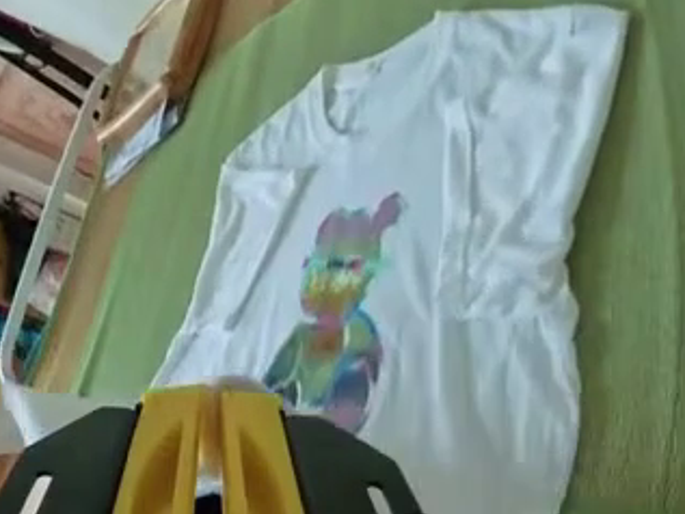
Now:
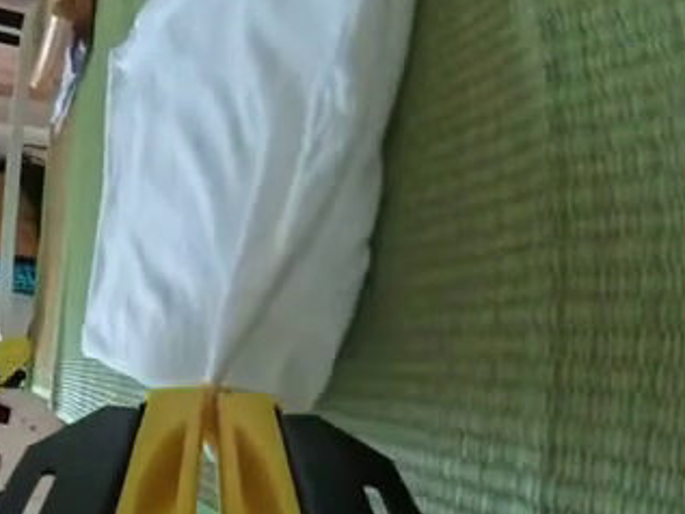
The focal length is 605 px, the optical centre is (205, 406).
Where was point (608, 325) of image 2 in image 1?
out of view
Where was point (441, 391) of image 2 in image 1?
[624, 387]
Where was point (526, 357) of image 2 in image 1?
[679, 367]
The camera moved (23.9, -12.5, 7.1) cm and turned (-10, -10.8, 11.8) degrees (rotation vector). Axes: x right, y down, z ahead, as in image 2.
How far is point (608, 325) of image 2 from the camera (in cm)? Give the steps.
Match in image 1: out of view, so can't triangulate
Depth by eye ~ 14.1 cm
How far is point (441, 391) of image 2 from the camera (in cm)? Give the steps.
Match in image 1: (624, 387)
Lens distortion: too large to triangulate
Depth by eye ~ 20.6 cm
